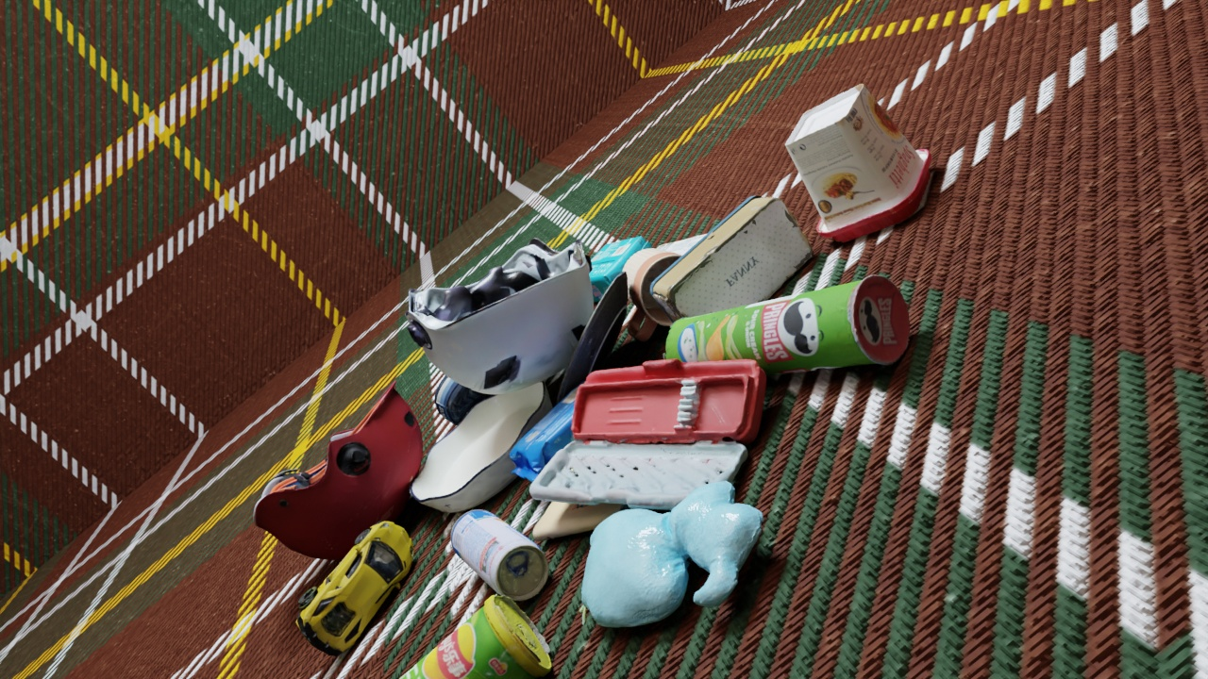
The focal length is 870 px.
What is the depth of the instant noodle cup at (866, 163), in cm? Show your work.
Opposite edges: (834, 95), (887, 227)
Actual size: about 14.8 cm
Size in pixels = sqrt((887 - 834)^2 + (227 - 95)^2) = 142 px
Depth = focal length * actual size / size in pixels = 870 * 14.8 / 142 = 90.7 cm
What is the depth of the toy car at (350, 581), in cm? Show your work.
Opposite edges: (408, 534), (308, 641)
Actual size: about 15.8 cm
Size in pixels = sqrt((408 - 308)^2 + (641 - 534)^2) = 146 px
Depth = focal length * actual size / size in pixels = 870 * 15.8 / 146 = 94.2 cm
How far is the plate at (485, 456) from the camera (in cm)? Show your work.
Opposite edges: (423, 505), (546, 386)
Actual size: about 20.7 cm
Size in pixels = sqrt((546 - 423)^2 + (505 - 386)^2) = 171 px
Depth = focal length * actual size / size in pixels = 870 * 20.7 / 171 = 105.3 cm
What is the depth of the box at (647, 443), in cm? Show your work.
Opposite edges: (530, 492), (763, 372)
Actual size: about 23.3 cm
Size in pixels = sqrt((763 - 530)^2 + (492 - 372)^2) = 262 px
Depth = focal length * actual size / size in pixels = 870 * 23.3 / 262 = 77.4 cm
